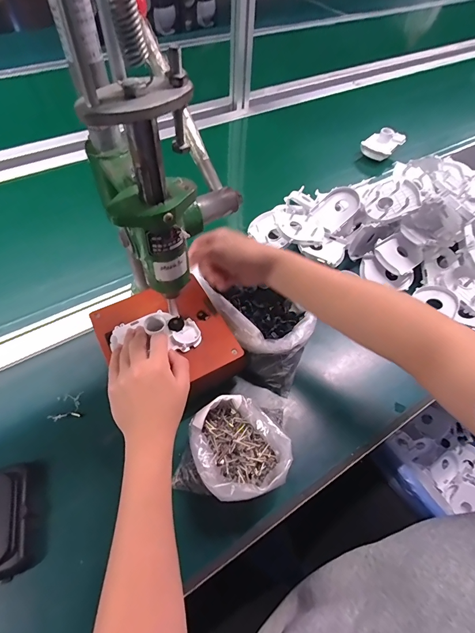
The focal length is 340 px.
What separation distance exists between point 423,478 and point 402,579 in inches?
13.80

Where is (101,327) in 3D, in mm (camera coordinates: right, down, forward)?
(-172, 13, 425)

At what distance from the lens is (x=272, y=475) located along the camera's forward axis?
0.36 m

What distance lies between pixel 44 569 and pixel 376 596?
32.2 centimetres

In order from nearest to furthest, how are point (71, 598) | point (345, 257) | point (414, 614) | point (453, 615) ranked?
point (453, 615) → point (414, 614) → point (71, 598) → point (345, 257)

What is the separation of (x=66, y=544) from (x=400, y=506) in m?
0.50

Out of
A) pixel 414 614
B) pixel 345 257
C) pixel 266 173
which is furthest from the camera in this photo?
pixel 266 173

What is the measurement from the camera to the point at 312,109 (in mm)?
1149

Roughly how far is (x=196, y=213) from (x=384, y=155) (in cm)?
62.6

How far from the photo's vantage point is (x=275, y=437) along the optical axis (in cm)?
37.6

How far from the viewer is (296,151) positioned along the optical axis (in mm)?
1303

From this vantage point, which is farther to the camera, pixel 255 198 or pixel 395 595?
pixel 255 198

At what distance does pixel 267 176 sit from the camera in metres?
1.40

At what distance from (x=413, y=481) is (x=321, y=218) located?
471mm

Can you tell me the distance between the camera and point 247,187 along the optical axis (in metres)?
1.43

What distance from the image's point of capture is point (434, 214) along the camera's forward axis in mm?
512

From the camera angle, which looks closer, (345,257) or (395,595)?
(395,595)

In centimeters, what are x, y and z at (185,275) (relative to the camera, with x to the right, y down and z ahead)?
(-5.3, -4.2, 34.2)

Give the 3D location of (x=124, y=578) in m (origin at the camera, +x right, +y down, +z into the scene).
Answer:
(-0.093, 0.216, 0.277)

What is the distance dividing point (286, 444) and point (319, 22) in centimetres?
185.7

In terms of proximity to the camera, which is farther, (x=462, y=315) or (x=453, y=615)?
(x=462, y=315)

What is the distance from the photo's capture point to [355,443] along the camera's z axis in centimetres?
43.1

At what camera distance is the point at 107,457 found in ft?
1.36
